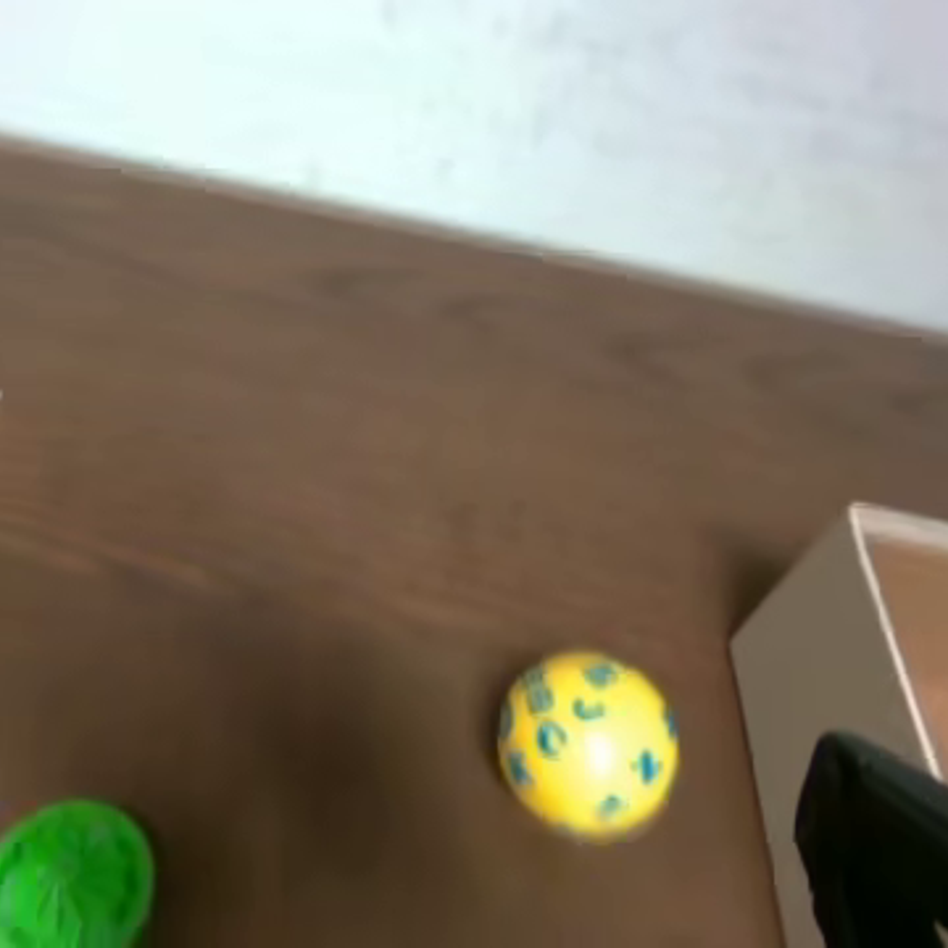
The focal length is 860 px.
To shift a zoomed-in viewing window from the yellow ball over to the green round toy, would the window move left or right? left
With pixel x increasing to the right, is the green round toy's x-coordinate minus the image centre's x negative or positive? negative
